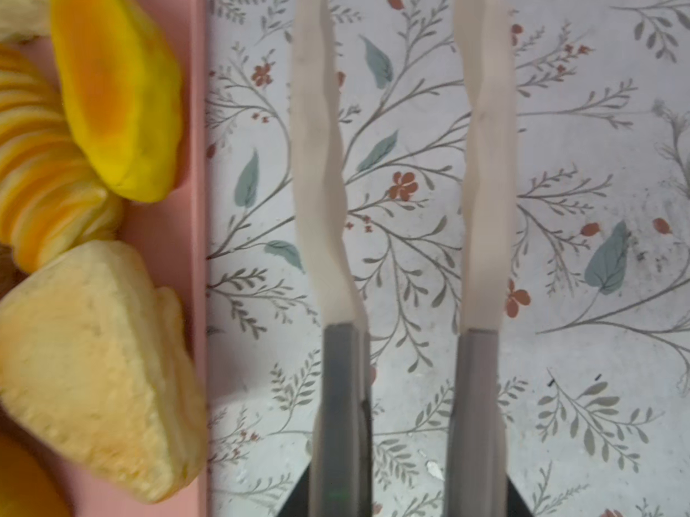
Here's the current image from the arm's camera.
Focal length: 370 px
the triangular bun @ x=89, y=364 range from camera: 18 cm
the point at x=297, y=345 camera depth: 21 cm
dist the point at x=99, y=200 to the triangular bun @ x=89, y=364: 8 cm
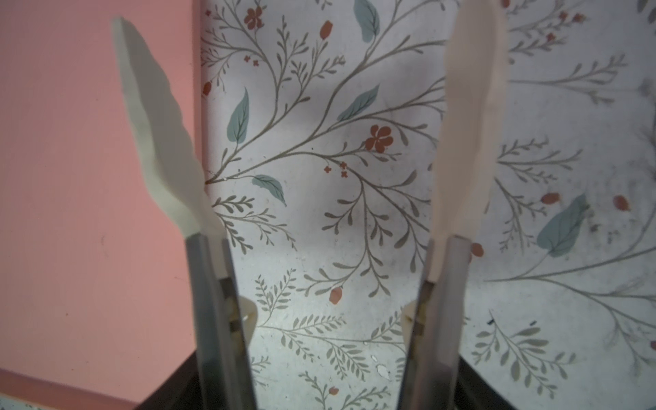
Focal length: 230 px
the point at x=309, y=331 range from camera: 15 cm
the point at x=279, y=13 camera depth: 14 cm
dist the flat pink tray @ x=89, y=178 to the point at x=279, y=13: 18 cm
